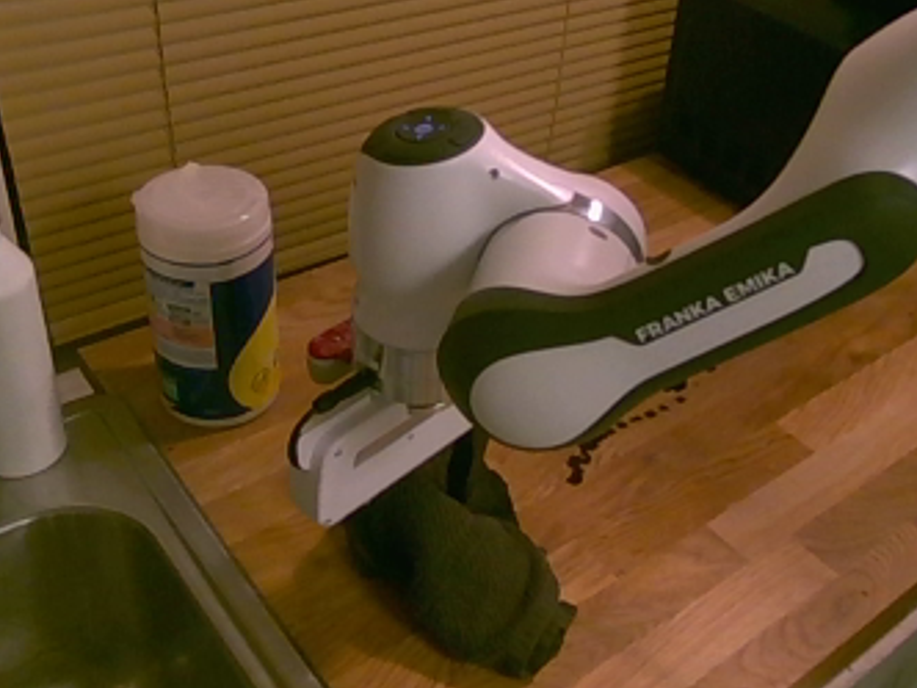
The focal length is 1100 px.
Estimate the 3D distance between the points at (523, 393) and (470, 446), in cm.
27.3
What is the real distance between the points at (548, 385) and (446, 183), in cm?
12.9
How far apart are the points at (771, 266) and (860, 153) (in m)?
0.07
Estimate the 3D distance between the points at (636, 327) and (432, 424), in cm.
25.1
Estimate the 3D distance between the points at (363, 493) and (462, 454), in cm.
11.7
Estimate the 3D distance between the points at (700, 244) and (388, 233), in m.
0.18
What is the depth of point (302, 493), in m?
0.70
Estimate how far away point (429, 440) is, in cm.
75.3
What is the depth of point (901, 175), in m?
0.51
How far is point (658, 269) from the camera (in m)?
0.54
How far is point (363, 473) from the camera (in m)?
0.71
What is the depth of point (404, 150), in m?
0.61
